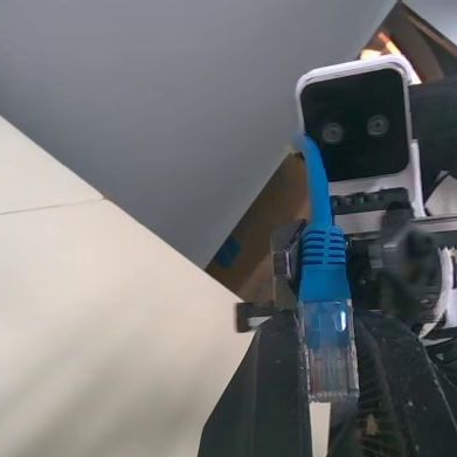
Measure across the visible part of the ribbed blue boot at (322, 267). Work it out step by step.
Actual size ≈ 1.1 cm
Edges: (298, 270), (345, 266)
Size in the image = √((345 − 298)² + (270 − 266)²) = 47 px
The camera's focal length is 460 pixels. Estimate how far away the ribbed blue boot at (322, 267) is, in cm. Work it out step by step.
Distance = focal length × actual size ÷ size in the image = 460 × 1.1 ÷ 47 = 10.8 cm
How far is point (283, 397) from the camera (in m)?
0.07
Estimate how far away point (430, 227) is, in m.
0.16
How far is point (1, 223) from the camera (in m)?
0.42
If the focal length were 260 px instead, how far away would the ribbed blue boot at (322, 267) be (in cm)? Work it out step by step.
Distance = focal length × actual size ÷ size in the image = 260 × 1.1 ÷ 47 = 6.1 cm
